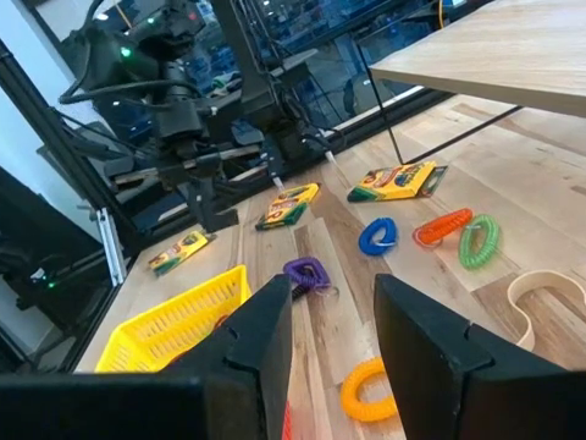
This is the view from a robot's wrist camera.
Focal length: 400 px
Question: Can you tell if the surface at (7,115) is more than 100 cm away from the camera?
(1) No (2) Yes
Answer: 2

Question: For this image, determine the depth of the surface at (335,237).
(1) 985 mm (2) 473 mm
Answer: 2

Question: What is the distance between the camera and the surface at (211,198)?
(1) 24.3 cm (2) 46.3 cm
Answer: 2

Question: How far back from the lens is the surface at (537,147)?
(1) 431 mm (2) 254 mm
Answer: 1

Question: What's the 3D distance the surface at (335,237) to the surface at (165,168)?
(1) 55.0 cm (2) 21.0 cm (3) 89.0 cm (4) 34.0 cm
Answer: 2

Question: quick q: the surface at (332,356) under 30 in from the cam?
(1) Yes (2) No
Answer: 1

